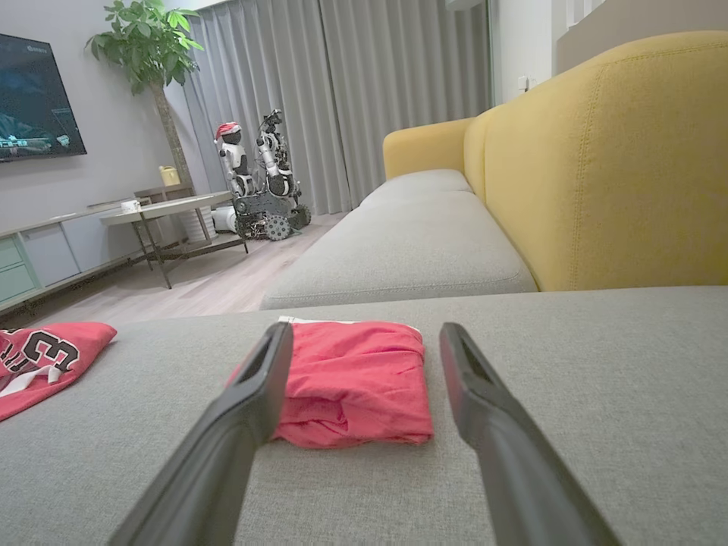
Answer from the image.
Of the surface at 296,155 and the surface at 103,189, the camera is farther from the surface at 296,155.
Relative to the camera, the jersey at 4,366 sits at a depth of 0.5 metres.
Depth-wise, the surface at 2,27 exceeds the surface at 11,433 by 1.9 metres.
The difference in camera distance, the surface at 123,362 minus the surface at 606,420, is 0.2 metres.
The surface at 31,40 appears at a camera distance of 2.4 metres.
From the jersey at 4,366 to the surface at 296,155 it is 3.7 metres.
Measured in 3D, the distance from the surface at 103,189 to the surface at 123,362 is 3.0 metres.
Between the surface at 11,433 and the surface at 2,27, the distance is 3.1 metres.
